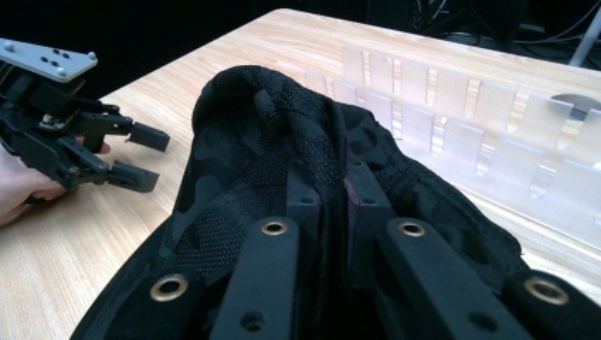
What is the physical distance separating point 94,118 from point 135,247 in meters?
0.140

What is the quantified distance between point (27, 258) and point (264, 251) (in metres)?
0.342

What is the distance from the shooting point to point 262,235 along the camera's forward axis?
6.9 cm

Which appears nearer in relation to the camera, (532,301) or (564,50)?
(532,301)

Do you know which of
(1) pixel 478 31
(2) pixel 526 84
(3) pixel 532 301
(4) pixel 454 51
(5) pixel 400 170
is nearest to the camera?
(3) pixel 532 301

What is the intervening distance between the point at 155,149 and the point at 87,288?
0.522ft

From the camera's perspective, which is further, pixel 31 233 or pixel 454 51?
pixel 454 51

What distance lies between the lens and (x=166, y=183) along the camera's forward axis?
1.095ft

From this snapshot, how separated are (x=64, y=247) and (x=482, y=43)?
1.914 meters

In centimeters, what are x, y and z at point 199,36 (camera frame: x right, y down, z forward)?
(-40.1, -53.2, 122.0)

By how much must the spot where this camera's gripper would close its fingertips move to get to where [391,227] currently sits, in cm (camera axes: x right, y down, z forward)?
(1.3, 0.7, -4.0)

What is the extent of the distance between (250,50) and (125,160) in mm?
289

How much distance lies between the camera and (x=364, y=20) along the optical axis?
139.3 cm

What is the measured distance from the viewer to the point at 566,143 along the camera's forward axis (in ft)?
0.815

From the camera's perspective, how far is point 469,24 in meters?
1.698

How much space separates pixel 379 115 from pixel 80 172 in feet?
0.868

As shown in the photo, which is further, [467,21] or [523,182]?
[467,21]

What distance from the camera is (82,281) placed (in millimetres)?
263

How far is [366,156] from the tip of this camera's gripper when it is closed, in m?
0.024

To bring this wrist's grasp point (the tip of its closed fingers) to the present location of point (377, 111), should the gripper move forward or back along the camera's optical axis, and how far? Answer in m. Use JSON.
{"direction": "forward", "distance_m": 0.173}

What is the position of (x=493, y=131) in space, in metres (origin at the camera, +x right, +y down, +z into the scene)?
(0.180, -0.036, 0.284)

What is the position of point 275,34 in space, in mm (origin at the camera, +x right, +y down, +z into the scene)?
(-45, -250, 570)

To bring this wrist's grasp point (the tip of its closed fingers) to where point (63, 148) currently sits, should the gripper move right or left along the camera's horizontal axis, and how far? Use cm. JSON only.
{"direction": "left", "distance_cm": 21.6}

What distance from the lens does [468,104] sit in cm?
29.6

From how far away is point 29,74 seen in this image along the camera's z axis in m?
0.242

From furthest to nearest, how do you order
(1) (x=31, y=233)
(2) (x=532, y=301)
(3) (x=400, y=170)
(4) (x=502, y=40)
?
(4) (x=502, y=40), (1) (x=31, y=233), (3) (x=400, y=170), (2) (x=532, y=301)

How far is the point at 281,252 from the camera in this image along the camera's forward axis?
0.064m
